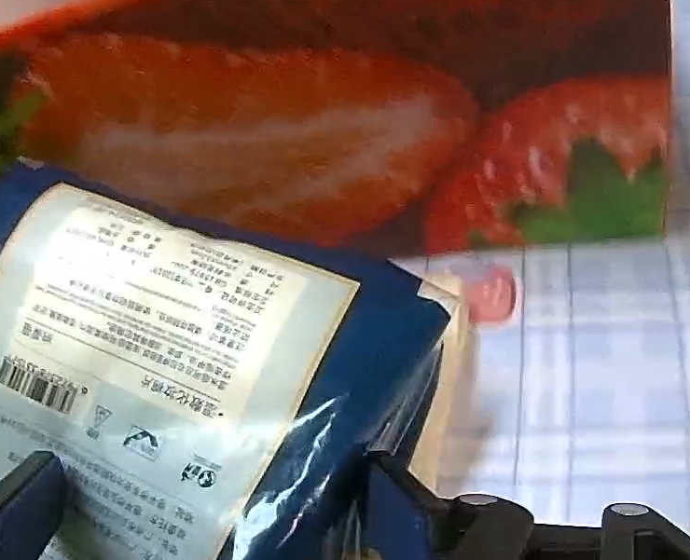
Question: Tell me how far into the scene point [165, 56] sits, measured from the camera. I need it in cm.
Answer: Around 18.8 cm.

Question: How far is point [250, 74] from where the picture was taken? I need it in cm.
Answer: Around 19.1 cm.

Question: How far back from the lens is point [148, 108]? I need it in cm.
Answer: Around 20.4 cm.

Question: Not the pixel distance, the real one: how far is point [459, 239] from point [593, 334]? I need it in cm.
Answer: Around 5.7 cm.

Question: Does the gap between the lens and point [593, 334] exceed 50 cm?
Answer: No.

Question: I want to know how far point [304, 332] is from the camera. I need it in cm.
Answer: Around 13.9 cm.

